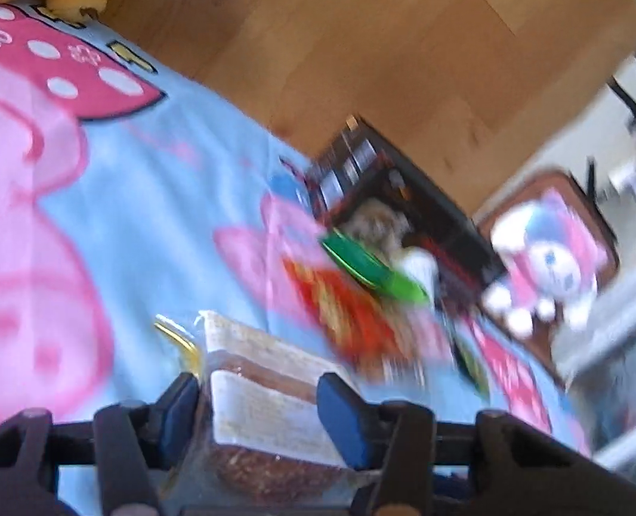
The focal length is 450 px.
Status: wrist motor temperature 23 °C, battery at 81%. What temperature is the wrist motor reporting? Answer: 23 °C
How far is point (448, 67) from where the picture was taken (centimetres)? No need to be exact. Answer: Roughly 53 cm
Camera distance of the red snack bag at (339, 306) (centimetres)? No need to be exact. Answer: Roughly 28 cm
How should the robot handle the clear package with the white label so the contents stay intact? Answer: Grip it gently by its sides and avoid squeezing hard, so the contents aren't crushed.
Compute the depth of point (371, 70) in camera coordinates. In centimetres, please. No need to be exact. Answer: Roughly 52 cm
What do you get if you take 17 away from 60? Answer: It's 43.
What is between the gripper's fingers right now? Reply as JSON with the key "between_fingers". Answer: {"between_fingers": "clear plastic package with a white label and brown contents"}
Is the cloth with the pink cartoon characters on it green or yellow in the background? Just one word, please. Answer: Blue
